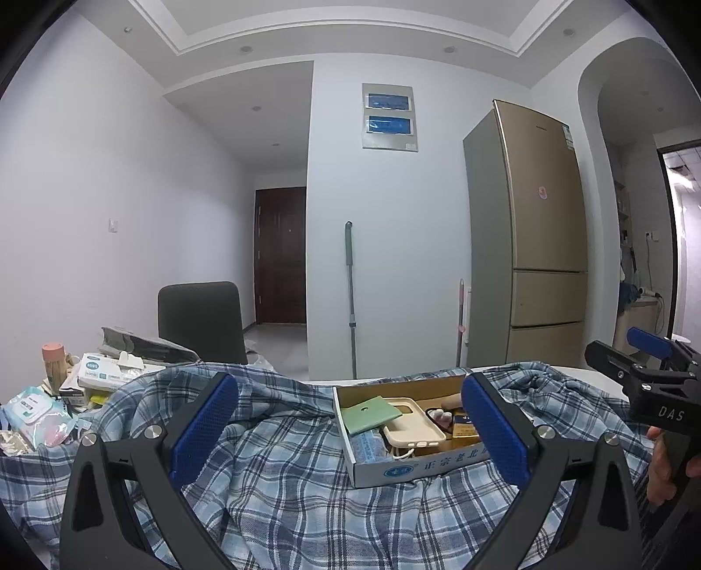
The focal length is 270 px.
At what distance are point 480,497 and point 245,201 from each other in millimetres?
4166

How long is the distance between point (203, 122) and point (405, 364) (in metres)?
2.852

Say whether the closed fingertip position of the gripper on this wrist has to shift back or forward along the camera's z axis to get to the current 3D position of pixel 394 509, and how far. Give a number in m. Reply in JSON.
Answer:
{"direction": "forward", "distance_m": 0.068}

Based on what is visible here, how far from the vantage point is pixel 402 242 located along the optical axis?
4.788ft

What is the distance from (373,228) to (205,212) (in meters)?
2.043

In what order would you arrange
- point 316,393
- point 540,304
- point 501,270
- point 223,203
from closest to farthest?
point 316,393, point 540,304, point 501,270, point 223,203

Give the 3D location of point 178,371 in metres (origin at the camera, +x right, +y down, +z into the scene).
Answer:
(-0.221, 0.096, 0.284)

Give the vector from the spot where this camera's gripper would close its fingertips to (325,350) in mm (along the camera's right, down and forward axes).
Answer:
(-143, 271, 1376)

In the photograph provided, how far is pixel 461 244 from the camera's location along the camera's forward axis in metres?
1.457

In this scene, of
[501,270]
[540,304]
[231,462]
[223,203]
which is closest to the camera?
[231,462]

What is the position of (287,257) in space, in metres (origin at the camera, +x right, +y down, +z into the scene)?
(-0.980, -0.608, 4.100)

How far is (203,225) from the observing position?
247.2 centimetres

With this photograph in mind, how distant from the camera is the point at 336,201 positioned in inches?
56.51

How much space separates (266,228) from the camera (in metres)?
4.067

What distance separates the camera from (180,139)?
1774 millimetres

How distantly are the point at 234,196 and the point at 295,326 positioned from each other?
84.09 inches

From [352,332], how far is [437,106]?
1.526m

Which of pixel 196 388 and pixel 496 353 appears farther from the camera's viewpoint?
pixel 496 353

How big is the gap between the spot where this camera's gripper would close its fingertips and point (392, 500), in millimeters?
195

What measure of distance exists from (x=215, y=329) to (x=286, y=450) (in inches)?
32.25

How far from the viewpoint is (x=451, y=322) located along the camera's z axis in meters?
1.500

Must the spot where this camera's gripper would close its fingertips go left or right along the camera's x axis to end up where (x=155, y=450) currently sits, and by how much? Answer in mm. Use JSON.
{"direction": "left", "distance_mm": 58}

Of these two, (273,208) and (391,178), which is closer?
(391,178)

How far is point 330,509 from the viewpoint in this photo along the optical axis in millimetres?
187

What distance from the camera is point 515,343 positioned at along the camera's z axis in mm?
1017

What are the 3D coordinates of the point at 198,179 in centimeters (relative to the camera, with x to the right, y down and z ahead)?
(-154.8, -118.1, 223.8)

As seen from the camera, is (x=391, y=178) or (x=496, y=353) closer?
(x=496, y=353)
